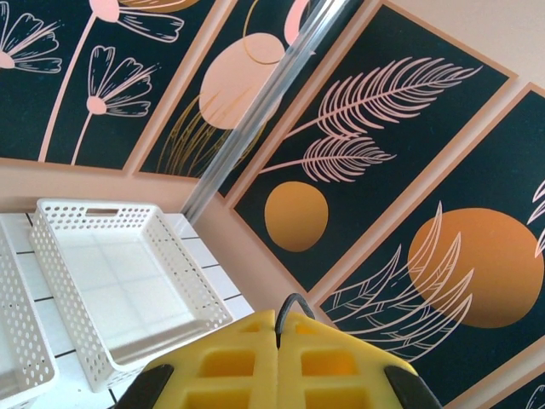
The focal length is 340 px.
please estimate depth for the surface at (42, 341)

~40.4 cm

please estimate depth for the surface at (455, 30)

~65.6 cm

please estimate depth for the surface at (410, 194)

~70.4 cm

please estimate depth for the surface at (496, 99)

~62.2 cm

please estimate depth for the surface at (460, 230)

~65.6 cm

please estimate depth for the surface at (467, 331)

~65.0 cm

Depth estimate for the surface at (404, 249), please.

~71.0 cm

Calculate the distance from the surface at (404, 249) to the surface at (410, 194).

~11.5 cm

